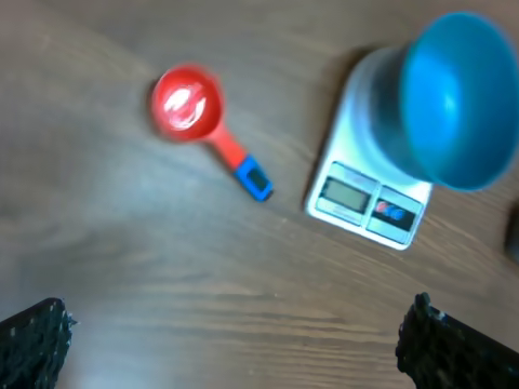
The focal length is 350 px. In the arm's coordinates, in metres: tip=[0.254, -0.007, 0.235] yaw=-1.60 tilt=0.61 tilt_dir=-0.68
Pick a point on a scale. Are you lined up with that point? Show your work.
Scale: pixel (368, 199)
Where the gripper would land if lowered vertically: (133, 235)
Gap right in the picture: about 0.254 m
Gap up in the picture: about 0.036 m
Picture right, in the arm's axes = (cos(yaw), sin(yaw)) = (cos(-1.60), sin(-1.60)) = (-0.029, -1.000)
Picture up, in the arm's axes = (-sin(yaw), cos(yaw)) = (1.000, -0.029)
Move = gap right * picture right + gap up * picture up = 0.254 * (-0.029, -1.000) + 0.036 * (1.000, -0.029) = (0.029, -0.255) m
Goal = tip + move = (0.254, -0.007) + (0.029, -0.255) = (0.283, -0.262) m
Length of the move = sqrt(0.029^2 + (-0.255)^2) = 0.257 m
Lined up (within 0.02 m)? 0.257 >= 0.02, so no
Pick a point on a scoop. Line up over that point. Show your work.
Scoop: pixel (186, 97)
Where the gripper would land if lowered vertically: (133, 235)
Gap right in the picture: about 0.041 m
Gap up in the picture: about 0.126 m
Picture right, in the arm's axes = (cos(yaw), sin(yaw)) = (cos(-1.60), sin(-1.60)) = (-0.029, -1.000)
Picture up, in the arm's axes = (-sin(yaw), cos(yaw)) = (1.000, -0.029)
Move = gap right * picture right + gap up * picture up = 0.041 * (-0.029, -1.000) + 0.126 * (1.000, -0.029) = (0.125, -0.045) m
Goal = tip + move = (0.254, -0.007) + (0.125, -0.045) = (0.379, -0.052) m
Length of the move = sqrt(0.125^2 + (-0.045)^2) = 0.133 m
Lined up before moving (within 0.02 m)? 0.133 >= 0.02, so no
